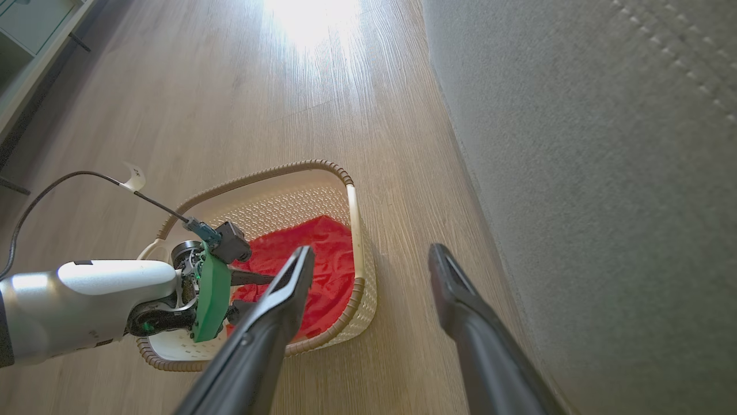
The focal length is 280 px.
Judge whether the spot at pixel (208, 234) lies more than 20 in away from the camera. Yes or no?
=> no
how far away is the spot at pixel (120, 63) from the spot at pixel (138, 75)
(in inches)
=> 9 in
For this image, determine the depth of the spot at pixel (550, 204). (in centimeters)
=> 18 cm
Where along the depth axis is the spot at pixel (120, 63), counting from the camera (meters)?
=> 1.12 m
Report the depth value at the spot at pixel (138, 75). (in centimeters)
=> 101 cm
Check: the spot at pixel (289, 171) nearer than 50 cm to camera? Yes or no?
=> yes
